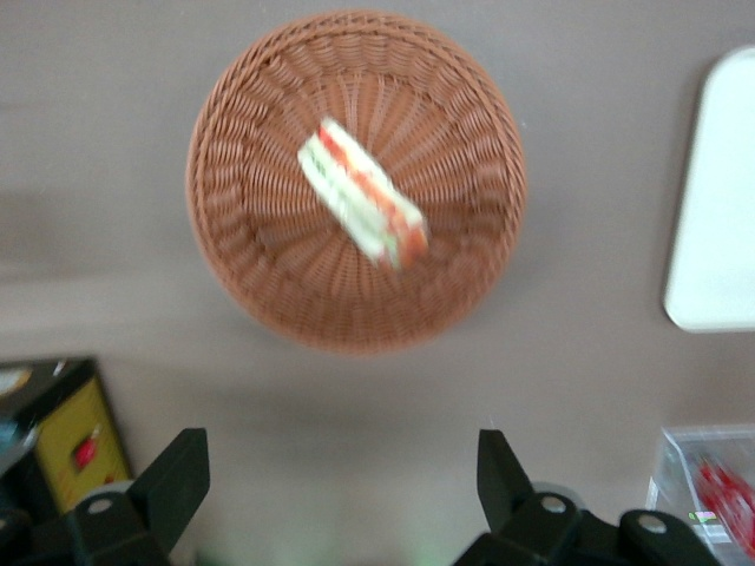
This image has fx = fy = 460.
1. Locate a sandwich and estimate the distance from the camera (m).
(360, 192), 0.353 metres
